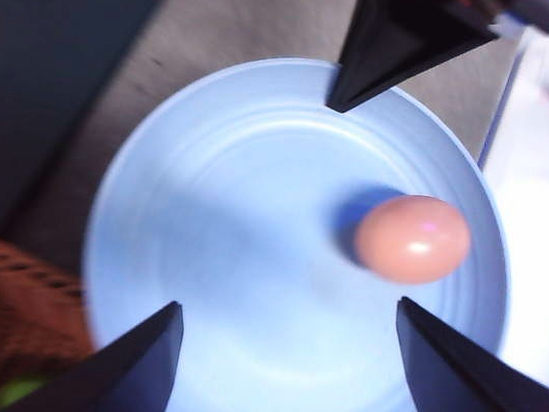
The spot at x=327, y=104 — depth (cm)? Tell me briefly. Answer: In this image, the depth of the spot at x=327, y=104 is roughly 23.6 cm.
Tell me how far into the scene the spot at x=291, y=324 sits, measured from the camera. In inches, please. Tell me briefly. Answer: The spot at x=291, y=324 has a depth from the camera of 9.0 in.
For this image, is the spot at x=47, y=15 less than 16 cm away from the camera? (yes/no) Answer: No.
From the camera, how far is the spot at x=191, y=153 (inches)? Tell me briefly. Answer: The distance from the camera to the spot at x=191, y=153 is 9.0 in.
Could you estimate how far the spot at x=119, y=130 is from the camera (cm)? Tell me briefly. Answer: The depth of the spot at x=119, y=130 is 34.5 cm.
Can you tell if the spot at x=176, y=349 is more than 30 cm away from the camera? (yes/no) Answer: No.
